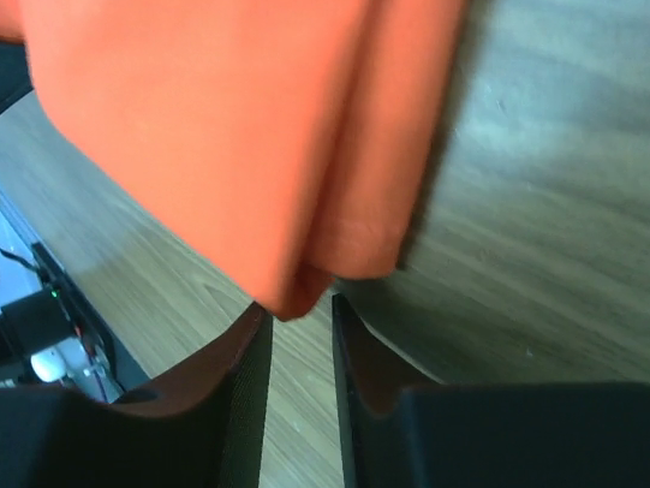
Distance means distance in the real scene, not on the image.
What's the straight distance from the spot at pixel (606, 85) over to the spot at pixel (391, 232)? approximately 5.3 centimetres
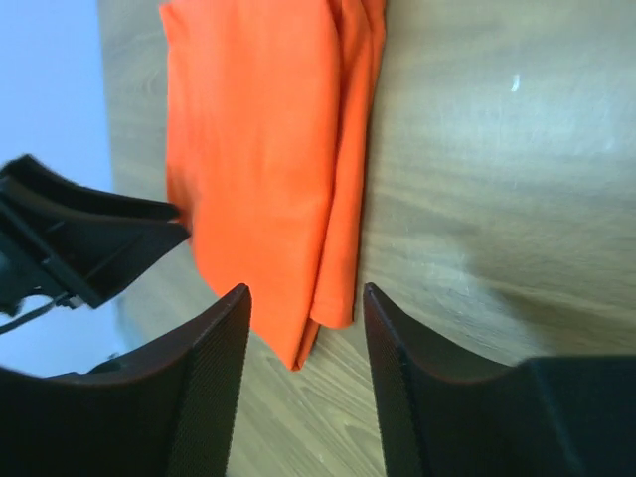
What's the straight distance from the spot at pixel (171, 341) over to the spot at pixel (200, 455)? approximately 2.6 centimetres
